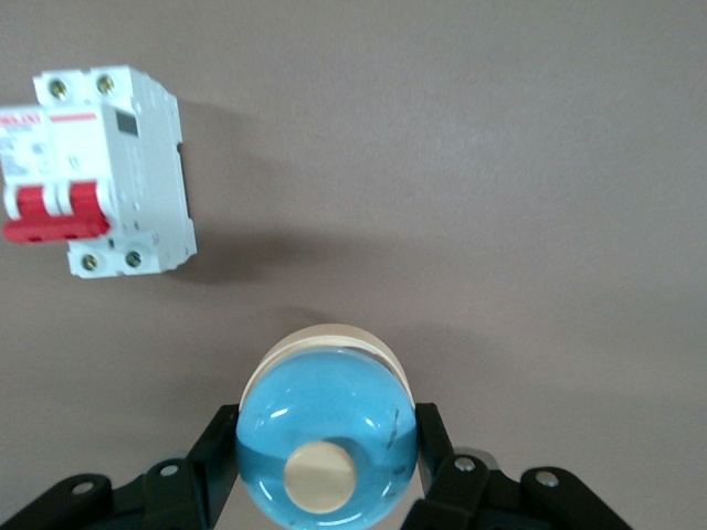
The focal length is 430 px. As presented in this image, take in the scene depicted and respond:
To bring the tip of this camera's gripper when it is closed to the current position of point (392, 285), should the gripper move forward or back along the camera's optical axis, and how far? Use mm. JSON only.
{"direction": "forward", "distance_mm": 47}

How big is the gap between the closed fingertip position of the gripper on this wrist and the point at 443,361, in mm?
78

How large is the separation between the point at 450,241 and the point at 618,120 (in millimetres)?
95

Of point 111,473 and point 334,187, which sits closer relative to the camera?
point 334,187

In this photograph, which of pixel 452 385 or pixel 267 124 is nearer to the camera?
pixel 267 124

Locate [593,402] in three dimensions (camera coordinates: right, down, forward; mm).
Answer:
(124, 71, 220)

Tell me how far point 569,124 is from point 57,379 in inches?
11.10

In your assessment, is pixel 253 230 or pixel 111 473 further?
pixel 111 473

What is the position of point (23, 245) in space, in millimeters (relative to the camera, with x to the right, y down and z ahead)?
(-161, -10, 205)

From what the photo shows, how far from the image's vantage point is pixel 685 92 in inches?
7.67

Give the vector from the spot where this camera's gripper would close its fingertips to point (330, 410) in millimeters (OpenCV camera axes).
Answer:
(4, -20, -44)

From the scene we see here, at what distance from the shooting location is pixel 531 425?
0.223 meters

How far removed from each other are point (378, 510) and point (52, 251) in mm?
191

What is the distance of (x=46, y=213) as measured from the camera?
13.5cm

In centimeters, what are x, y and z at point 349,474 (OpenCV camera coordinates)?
(-0.2, 5.6, 11.5)

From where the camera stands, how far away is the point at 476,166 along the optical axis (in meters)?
0.200

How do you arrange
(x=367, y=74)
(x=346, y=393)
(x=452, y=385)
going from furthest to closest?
1. (x=452, y=385)
2. (x=367, y=74)
3. (x=346, y=393)

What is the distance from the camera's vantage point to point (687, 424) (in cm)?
22.3

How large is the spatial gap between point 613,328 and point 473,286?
0.247 feet

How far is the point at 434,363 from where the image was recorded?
8.55 inches

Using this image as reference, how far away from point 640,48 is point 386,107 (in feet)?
0.386

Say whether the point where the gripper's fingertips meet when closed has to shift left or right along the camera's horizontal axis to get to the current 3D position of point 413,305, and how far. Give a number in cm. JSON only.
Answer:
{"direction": "right", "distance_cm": 3.9}

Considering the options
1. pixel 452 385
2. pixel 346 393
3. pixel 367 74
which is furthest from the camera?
pixel 452 385

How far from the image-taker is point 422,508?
8.9 centimetres

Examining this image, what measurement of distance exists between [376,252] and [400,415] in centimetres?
9.7

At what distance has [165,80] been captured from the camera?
193 mm

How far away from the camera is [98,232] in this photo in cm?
13.8
